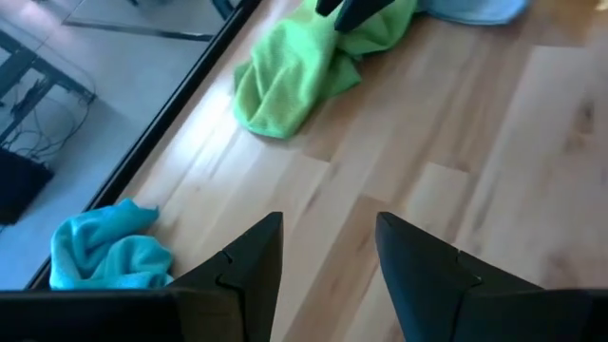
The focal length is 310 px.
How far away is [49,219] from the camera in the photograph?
208.2cm

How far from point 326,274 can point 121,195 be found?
12.77 inches

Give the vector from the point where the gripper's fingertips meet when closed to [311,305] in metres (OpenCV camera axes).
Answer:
(-0.006, 0.090, 0.146)

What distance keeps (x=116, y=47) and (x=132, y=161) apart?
3242 mm

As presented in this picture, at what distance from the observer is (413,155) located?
0.925 ft

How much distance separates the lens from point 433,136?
0.283 m

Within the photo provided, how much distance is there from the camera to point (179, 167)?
0.404 metres

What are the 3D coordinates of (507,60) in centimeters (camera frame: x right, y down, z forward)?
(19.0, -10.7, 28.7)

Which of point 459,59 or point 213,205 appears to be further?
point 213,205

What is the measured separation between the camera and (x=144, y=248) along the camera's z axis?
1.046 ft

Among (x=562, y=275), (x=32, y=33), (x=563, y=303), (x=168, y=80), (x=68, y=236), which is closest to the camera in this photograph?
(x=563, y=303)

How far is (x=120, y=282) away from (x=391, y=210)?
0.866 feet

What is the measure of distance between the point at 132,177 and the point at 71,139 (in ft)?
8.715

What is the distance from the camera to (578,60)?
26.1 centimetres

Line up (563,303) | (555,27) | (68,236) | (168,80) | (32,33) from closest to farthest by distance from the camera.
(563,303) → (555,27) → (68,236) → (168,80) → (32,33)

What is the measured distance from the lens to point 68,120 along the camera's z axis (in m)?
2.644

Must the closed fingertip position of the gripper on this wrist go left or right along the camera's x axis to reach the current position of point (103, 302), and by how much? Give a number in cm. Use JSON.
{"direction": "left", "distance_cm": 3.3}

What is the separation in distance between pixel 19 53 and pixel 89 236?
3.012 m

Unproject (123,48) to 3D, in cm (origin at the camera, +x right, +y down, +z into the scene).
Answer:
(-173.5, -119.0, 289.6)

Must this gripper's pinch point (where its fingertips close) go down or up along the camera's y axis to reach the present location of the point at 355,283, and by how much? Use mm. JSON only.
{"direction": "down", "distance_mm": 70}

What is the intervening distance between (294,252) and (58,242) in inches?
10.87

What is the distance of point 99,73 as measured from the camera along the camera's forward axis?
2853mm

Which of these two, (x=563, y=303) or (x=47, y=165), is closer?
(x=563, y=303)

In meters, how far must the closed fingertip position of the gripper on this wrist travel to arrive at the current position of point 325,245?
0.171

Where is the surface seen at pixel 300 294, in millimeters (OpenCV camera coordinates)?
(-5, 103, 263)

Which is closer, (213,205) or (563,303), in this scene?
(563,303)

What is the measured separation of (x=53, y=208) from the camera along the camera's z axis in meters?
2.129
